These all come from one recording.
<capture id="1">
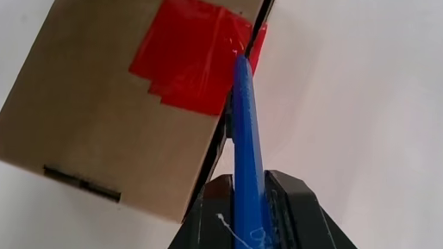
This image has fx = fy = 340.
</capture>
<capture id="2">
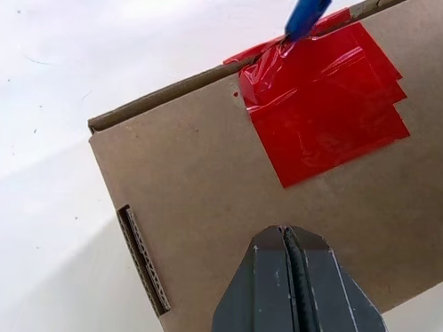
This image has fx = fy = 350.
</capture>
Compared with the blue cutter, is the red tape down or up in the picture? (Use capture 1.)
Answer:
up
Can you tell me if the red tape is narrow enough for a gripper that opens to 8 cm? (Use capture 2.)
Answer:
Yes
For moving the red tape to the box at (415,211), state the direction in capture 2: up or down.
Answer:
down
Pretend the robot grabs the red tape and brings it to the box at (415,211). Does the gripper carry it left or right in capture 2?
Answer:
right
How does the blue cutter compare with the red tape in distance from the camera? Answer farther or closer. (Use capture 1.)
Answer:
closer
